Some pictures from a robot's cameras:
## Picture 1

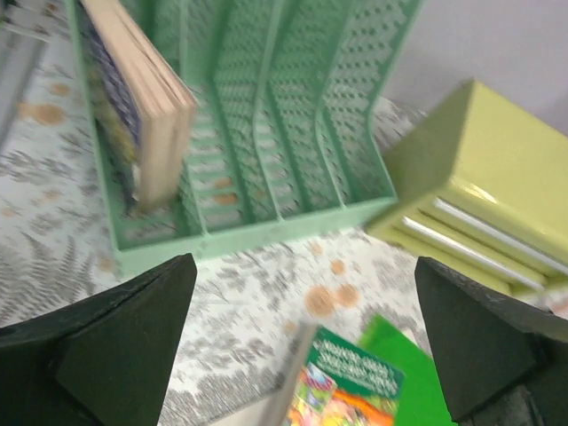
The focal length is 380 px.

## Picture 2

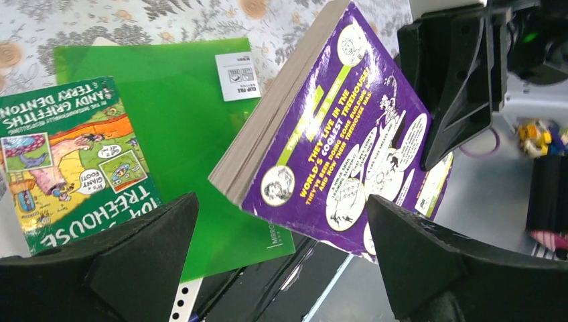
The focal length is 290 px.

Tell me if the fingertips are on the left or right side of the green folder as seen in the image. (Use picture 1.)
left
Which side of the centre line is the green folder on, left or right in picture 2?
left
